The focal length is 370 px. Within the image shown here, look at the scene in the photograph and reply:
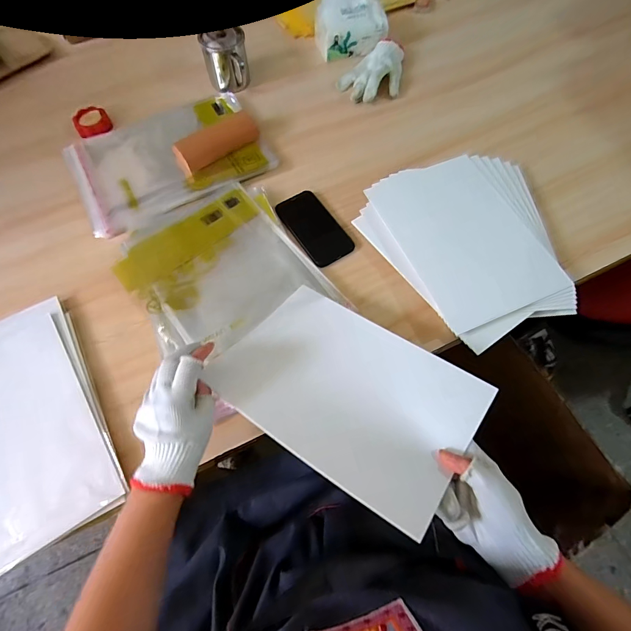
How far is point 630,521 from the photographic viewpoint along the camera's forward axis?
47.05 inches

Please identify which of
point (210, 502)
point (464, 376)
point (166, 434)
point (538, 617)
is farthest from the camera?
point (210, 502)

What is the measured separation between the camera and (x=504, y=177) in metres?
0.64

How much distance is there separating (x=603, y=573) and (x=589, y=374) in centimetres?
62.5

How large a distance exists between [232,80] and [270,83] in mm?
84

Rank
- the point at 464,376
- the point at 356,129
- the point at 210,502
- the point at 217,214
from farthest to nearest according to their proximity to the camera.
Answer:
the point at 356,129, the point at 217,214, the point at 210,502, the point at 464,376

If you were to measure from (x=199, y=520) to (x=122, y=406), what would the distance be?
20.1 centimetres

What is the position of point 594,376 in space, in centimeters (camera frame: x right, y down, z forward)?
(101.0, 22.0, 132.8)

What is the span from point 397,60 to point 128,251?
2.158 ft

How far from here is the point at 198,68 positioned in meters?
0.80

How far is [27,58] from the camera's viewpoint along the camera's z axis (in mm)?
792

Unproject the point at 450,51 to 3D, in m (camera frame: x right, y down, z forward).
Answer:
(0.282, -0.551, 0.767)

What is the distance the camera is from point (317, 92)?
76.0 centimetres

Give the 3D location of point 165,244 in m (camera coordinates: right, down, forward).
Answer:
(-0.248, -0.117, 0.606)

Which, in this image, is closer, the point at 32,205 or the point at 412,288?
the point at 412,288

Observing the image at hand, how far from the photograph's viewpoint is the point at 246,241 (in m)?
0.61

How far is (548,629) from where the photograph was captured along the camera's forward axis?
24.8 cm

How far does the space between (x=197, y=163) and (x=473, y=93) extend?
552mm

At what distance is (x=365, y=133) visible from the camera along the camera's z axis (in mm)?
710

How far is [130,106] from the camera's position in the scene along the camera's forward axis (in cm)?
74.2

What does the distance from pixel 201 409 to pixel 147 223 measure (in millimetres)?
371

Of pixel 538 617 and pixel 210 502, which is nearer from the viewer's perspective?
pixel 538 617
